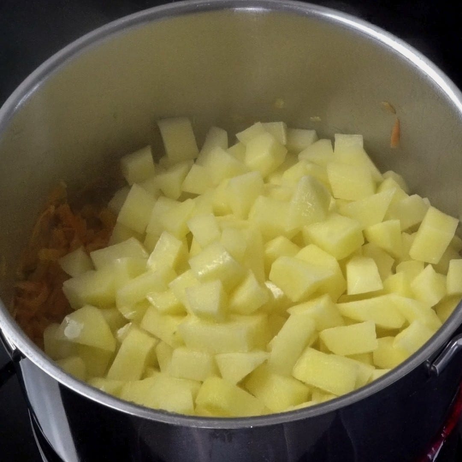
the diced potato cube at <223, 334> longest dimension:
3.5 centimetres.
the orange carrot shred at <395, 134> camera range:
42.1 centimetres.
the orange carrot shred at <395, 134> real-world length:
1.4 centimetres.
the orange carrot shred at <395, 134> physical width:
0.4 centimetres.
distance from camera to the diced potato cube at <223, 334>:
36.5 centimetres.
